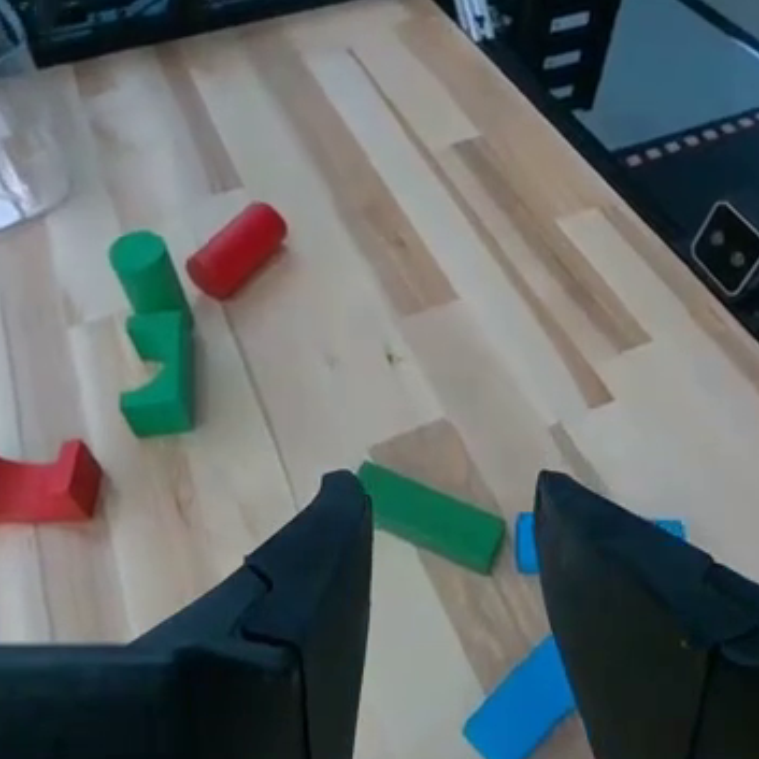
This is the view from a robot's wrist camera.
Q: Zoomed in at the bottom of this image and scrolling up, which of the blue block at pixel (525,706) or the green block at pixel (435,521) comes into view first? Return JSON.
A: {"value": "the blue block"}
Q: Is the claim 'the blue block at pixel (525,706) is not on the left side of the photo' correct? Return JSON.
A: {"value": "yes"}
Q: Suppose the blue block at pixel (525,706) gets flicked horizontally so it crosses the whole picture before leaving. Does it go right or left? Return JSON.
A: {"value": "left"}
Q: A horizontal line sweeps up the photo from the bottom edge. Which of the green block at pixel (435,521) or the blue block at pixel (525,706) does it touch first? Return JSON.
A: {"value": "the blue block"}
